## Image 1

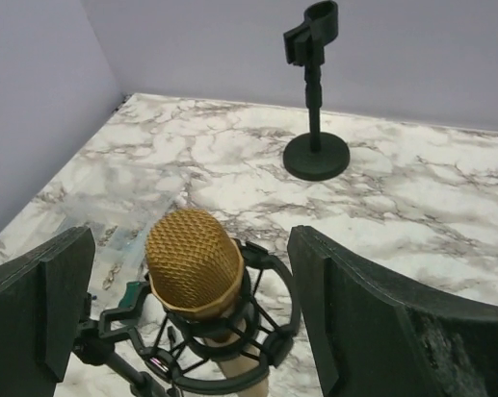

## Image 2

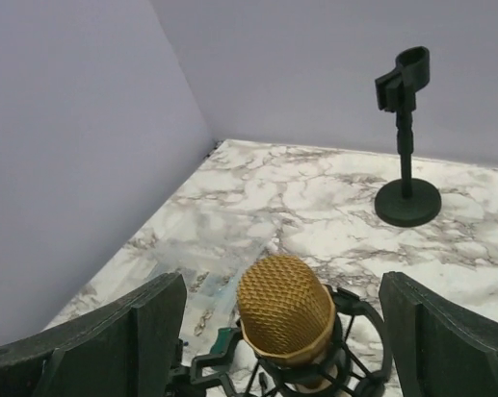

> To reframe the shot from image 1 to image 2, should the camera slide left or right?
Left.
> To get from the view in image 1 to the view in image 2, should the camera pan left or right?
Left.
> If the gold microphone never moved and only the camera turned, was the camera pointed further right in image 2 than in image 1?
No.
